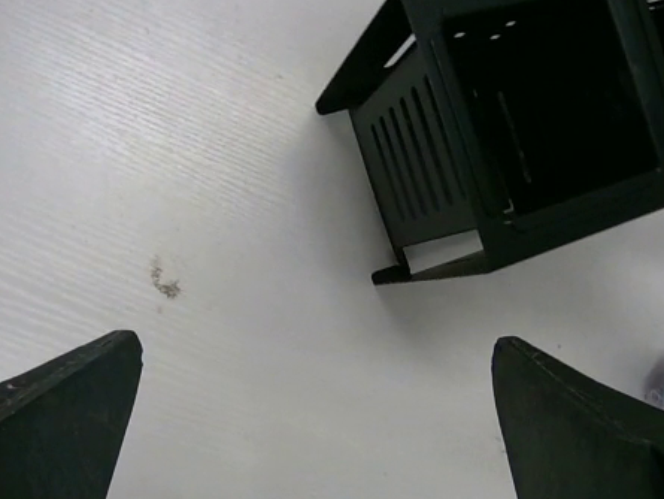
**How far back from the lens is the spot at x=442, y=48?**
8.2 inches

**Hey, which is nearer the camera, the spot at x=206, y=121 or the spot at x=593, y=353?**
the spot at x=206, y=121

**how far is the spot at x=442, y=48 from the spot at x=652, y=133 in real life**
3.6 inches

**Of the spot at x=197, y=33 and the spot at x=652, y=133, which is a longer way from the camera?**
the spot at x=197, y=33

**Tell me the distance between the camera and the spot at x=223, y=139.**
12.3 inches

